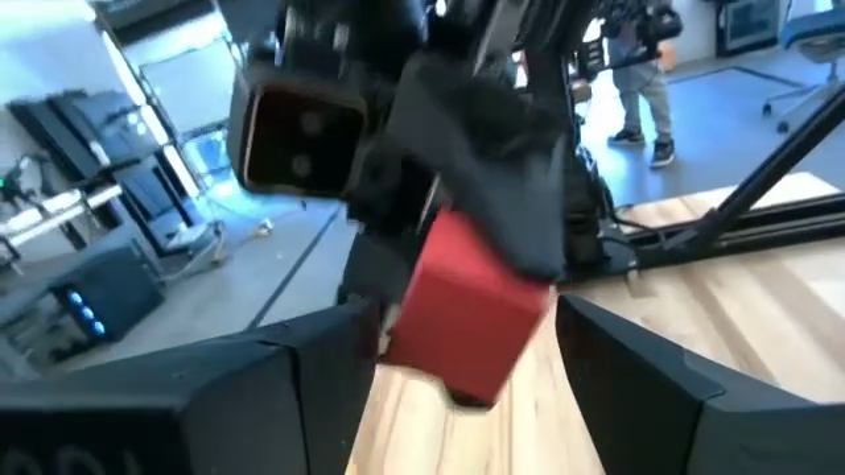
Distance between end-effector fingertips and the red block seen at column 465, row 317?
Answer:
~1.3 centimeters
